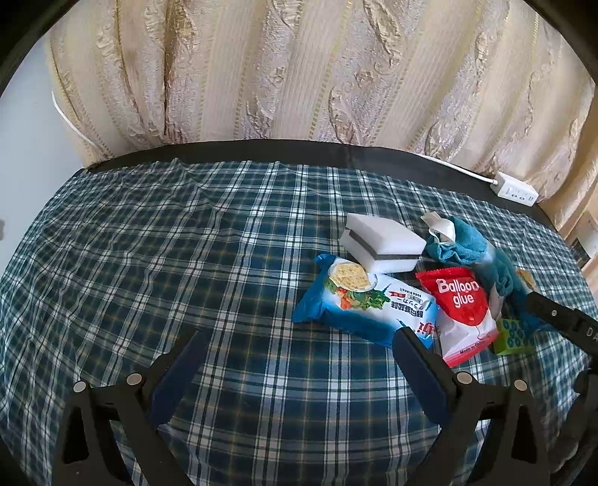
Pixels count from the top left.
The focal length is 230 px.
> What's the as-the-crow-flies distance from the spot at [178, 114] to the spot at [387, 426] (metres)? Just the number.
0.445
> how far away is the spot at [178, 114] from the camera in this shot
(in metres) Just the number.
0.271
> In this picture, how far from the camera is the spot at [296, 296] (metres)? Just the number.
0.163
> Work out how far the spot at [387, 426] is from the camera's viewpoint. (in metres) Just the number.
0.106
> closest to cam between the spot at [296, 260] and the spot at [343, 206]?
spot at [296, 260]
> What's the camera depth reading for the spot at [397, 133] (metres)? Just the number.
0.309
> How far does the camera sit from the spot at [308, 65] (metres)? Just the number.
0.227
